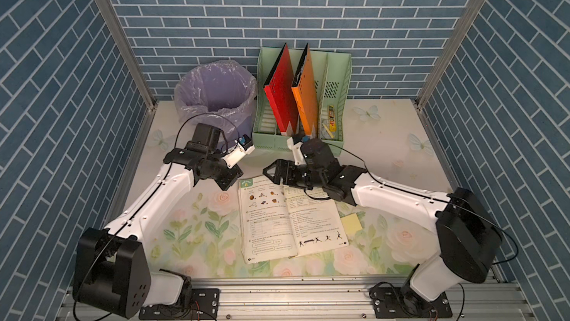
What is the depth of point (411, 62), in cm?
112.5
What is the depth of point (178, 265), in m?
0.820
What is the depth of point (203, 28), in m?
1.003
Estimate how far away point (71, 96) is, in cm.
78.4
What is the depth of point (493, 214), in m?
0.871
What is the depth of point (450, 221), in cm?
45.4
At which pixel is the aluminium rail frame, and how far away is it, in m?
(285, 315), 0.740 m
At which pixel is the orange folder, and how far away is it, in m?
(304, 89), 0.890 m
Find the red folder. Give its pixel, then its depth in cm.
(280, 89), 87.3 cm
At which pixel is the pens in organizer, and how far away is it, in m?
(331, 109), 1.190 m
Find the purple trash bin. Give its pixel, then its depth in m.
(222, 93), 1.013 m
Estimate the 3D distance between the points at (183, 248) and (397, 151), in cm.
81.7
